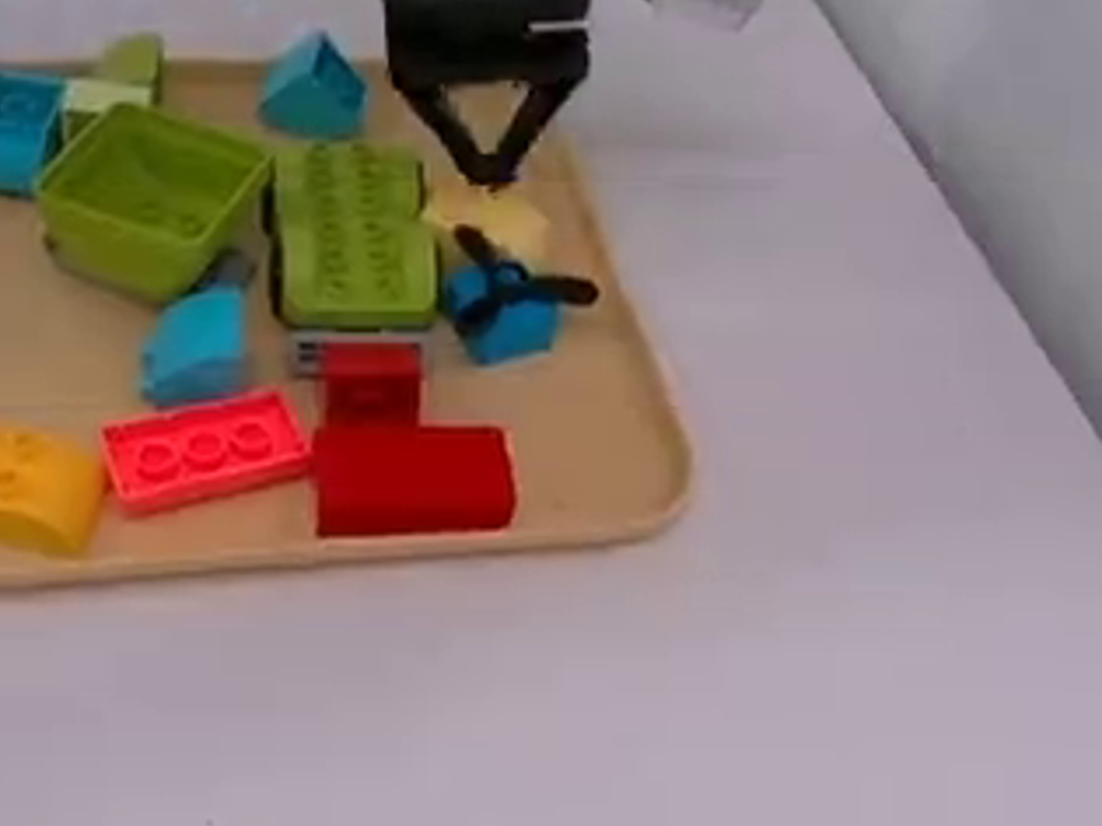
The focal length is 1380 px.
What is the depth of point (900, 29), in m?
0.686
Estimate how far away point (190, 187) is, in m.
0.504
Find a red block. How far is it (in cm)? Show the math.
Position in the image: (393, 481)
Opposite edges: (317, 481), (512, 473)
Span in pixels = sqrt((512 - 317)**2 + (481 - 473)**2) = 195 px
Physical span ~ 6.3 cm
Depth = focal length * physical span / span in pixels = 1380 * 6.3 / 195 = 44.6 cm
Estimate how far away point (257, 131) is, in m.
0.577
